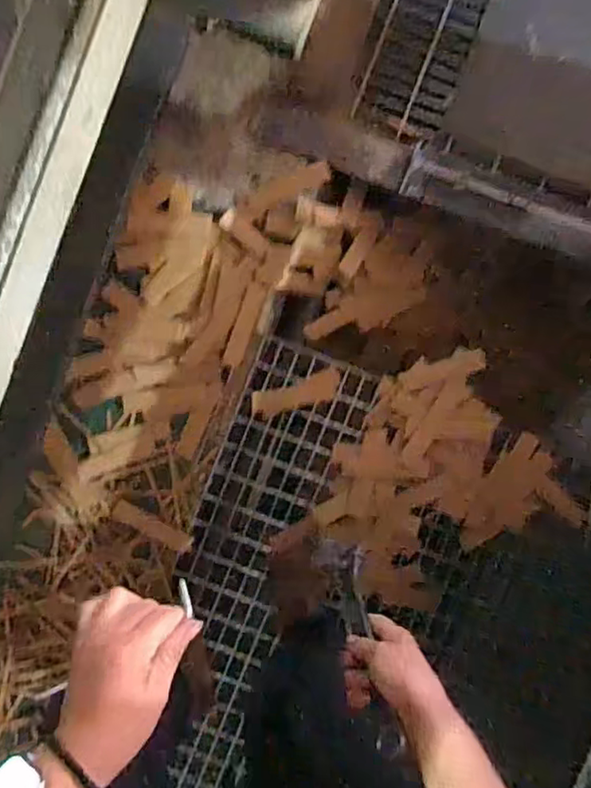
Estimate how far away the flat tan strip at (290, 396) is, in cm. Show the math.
Endpoints: (251, 409), (340, 379)
Physical size ≈ 18.3 cm
Size in the image = √((340 - 251)² + (409 - 379)²) = 94 px
Focal length ≈ 630 px
Distance = focal length · physical size / size in the image = 630 · 18.3 / 94 = 122.6 cm
